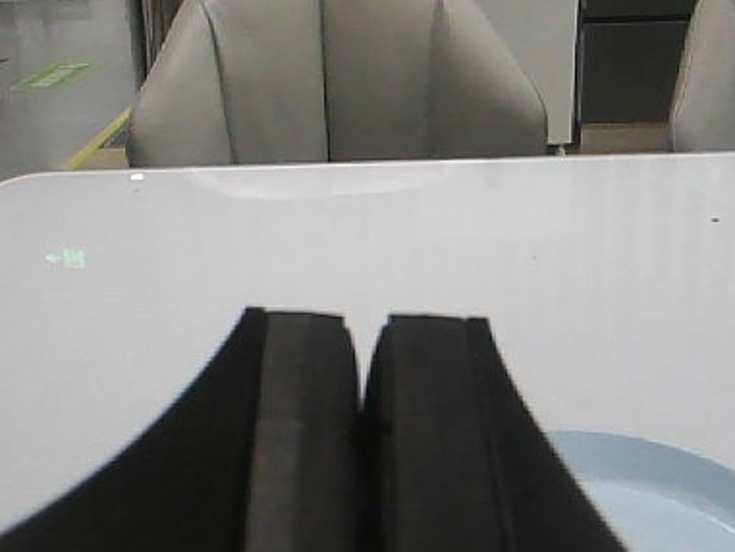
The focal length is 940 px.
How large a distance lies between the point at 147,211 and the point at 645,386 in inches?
17.95

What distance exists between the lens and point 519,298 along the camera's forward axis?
0.628 m

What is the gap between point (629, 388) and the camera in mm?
521

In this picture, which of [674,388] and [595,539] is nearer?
[595,539]

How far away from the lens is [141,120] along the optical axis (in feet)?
3.391

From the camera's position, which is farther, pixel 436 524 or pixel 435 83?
pixel 435 83

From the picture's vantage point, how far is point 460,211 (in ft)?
2.556

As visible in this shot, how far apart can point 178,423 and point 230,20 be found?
108.2 centimetres

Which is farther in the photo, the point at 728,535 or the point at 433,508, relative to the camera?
the point at 728,535

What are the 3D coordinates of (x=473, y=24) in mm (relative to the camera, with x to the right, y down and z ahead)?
(130, -306, 1127)

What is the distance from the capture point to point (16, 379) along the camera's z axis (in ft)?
1.802

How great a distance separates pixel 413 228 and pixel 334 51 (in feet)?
1.594

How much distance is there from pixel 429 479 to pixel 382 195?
2.443ft

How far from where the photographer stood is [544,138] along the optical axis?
1.076 meters

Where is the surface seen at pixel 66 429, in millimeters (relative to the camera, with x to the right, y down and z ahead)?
(-155, 78, 502)

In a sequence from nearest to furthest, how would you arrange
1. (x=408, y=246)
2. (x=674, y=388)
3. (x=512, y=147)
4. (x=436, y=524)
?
(x=436, y=524) → (x=674, y=388) → (x=408, y=246) → (x=512, y=147)

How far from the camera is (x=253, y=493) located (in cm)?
8.5

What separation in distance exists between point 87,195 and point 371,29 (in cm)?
45.8

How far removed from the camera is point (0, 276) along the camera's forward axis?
2.254 feet

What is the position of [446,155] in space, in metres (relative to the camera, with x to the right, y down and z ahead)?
(0.096, -0.146, 1.137)

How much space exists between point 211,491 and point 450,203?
727 millimetres

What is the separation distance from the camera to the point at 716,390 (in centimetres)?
51.7

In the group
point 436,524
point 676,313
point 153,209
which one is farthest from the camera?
point 153,209
